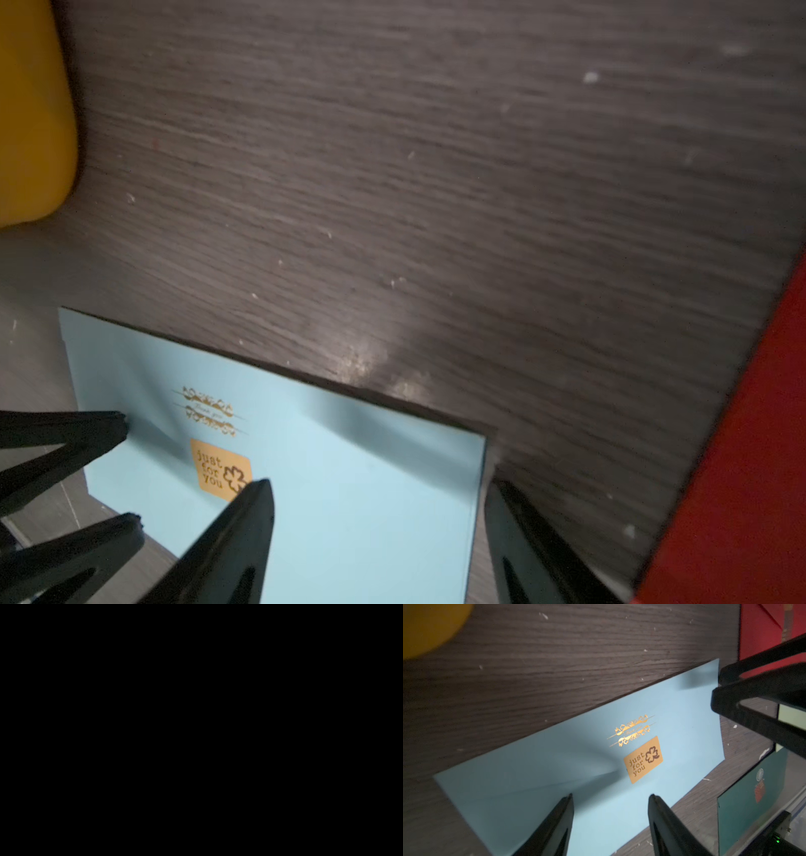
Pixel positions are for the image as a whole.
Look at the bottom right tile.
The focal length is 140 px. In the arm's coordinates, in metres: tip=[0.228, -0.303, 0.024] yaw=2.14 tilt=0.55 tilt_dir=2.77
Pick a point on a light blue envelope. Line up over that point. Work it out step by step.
Light blue envelope: at (555, 778)
Going straight down, the gripper lands at: (601, 796)
Error right in the image ~ -0.031 m
Error up in the image ~ 0.021 m
Image right, in the arm's axes = (cos(yaw), sin(yaw)) = (cos(2.14), sin(2.14)) = (-0.539, 0.842)
Image up, in the arm's axes = (-sin(yaw), cos(yaw)) = (-0.842, -0.539)
Move = error right * image right + error up * image up = -0.031 * (-0.539, 0.842) + 0.021 * (-0.842, -0.539) = (-0.001, -0.037) m
Goal = tip + move = (0.228, -0.303) + (-0.001, -0.037) = (0.227, -0.340) m
Length of the move = sqrt((-0.001)**2 + (-0.037)**2) = 0.037 m
Lined up before moving (within 0.02 m)? 0.037 >= 0.02, so no
